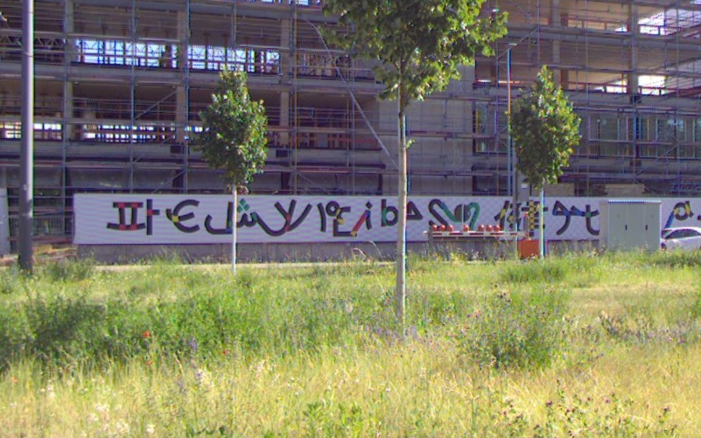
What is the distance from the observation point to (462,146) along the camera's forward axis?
48.4 meters

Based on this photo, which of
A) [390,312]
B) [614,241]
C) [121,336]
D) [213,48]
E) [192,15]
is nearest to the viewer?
[121,336]

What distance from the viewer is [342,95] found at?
4969cm

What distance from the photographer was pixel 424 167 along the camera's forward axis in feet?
152

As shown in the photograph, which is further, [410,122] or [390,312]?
[410,122]

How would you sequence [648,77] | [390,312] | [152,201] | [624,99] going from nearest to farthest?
[390,312] → [152,201] → [624,99] → [648,77]

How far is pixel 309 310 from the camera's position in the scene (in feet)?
31.8

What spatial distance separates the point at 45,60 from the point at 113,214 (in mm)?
10245

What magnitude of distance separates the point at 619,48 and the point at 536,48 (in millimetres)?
5361

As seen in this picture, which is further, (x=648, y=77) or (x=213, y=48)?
(x=648, y=77)

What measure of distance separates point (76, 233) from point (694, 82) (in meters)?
38.1

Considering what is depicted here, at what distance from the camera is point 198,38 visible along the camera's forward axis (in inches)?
2057

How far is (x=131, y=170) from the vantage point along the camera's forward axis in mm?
43243

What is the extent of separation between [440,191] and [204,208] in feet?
36.2

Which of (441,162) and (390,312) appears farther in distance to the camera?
(441,162)

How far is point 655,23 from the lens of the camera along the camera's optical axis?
52.3m

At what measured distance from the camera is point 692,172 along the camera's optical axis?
5178 cm

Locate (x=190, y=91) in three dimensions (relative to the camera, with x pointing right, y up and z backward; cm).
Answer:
(-888, 684, -4801)

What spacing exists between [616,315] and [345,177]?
3447 centimetres

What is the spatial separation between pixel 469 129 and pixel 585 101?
8.01 metres

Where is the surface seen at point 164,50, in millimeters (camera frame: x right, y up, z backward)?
(-11138, 9739, -51775)

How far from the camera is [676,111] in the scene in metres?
52.3

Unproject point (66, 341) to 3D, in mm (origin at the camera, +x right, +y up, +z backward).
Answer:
(-2544, -1052, -7881)
